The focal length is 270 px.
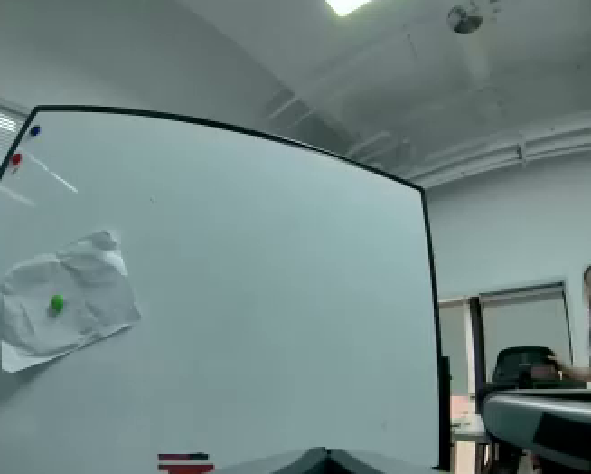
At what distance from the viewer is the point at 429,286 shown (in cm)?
75.2

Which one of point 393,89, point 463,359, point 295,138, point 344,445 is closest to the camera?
point 344,445

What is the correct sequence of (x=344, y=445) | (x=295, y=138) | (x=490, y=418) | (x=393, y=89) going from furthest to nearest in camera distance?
(x=295, y=138)
(x=393, y=89)
(x=344, y=445)
(x=490, y=418)

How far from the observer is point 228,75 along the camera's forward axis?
2.40 metres

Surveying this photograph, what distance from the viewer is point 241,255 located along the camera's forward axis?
0.60 m

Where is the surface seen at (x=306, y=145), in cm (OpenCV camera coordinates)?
(2.9, -26.9, 82.2)

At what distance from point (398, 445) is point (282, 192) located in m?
0.71

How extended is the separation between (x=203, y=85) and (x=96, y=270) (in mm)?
2322

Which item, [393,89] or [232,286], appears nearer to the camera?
[232,286]

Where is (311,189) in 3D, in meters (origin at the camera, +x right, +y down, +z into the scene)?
(0.043, -0.130, 0.754)

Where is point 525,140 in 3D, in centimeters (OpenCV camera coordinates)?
(191.4, -96.8, 195.5)

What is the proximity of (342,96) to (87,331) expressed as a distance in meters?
2.83

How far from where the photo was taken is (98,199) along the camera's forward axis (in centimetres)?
56.2

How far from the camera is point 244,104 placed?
8.557 feet

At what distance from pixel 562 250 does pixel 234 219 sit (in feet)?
9.00

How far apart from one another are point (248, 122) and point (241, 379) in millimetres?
2552

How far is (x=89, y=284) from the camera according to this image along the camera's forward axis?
18.82 inches

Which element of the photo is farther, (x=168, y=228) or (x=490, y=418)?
(x=168, y=228)

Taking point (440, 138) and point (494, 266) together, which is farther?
point (440, 138)

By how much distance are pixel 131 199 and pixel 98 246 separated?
0.12 meters

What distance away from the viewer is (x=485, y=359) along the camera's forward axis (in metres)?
2.06

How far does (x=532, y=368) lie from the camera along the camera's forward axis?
3.120ft

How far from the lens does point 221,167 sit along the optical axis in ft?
2.27
